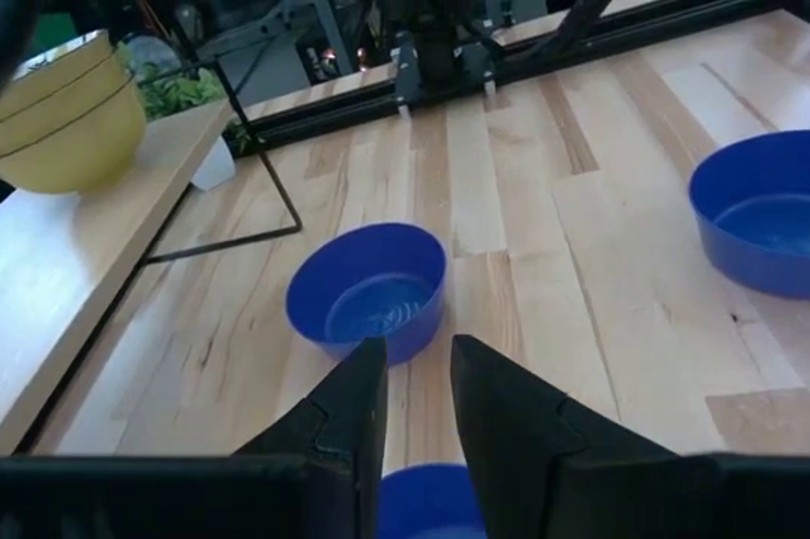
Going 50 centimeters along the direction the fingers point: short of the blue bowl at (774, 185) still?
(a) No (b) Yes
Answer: (a) No
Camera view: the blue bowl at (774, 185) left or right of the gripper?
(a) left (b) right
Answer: (b) right
